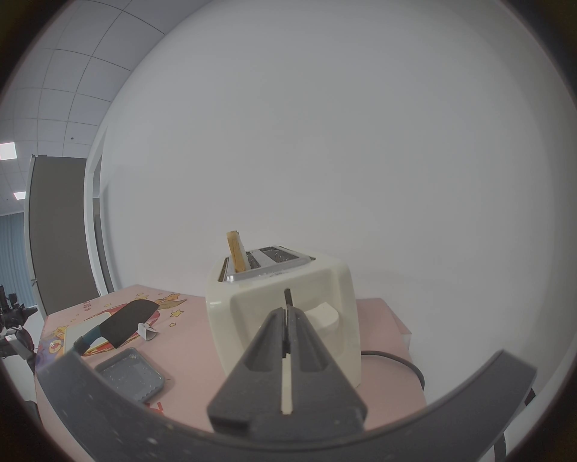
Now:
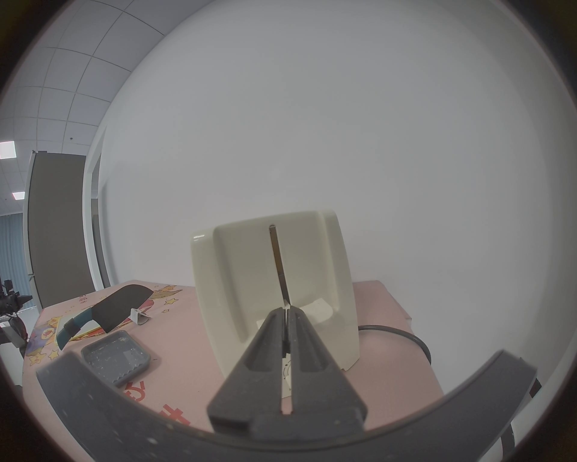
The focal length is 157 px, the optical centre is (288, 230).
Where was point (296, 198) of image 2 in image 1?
[302, 216]
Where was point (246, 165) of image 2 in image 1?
[250, 179]
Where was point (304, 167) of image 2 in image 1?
[311, 184]
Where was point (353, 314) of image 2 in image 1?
[357, 350]
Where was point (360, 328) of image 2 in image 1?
[362, 352]
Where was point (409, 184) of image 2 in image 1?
[417, 205]
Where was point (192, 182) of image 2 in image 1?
[195, 193]
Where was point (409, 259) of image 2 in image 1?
[412, 278]
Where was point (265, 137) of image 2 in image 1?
[270, 150]
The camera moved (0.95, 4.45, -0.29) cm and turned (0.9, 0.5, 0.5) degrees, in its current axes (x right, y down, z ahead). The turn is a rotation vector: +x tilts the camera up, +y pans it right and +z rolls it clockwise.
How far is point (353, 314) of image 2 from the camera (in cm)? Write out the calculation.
In image 1: (357, 350)
Lens distortion: too large to triangulate
Depth ~ 12.5 cm
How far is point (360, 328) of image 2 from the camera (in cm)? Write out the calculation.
In image 1: (362, 352)
Lens distortion: too large to triangulate
Depth ~ 17.2 cm
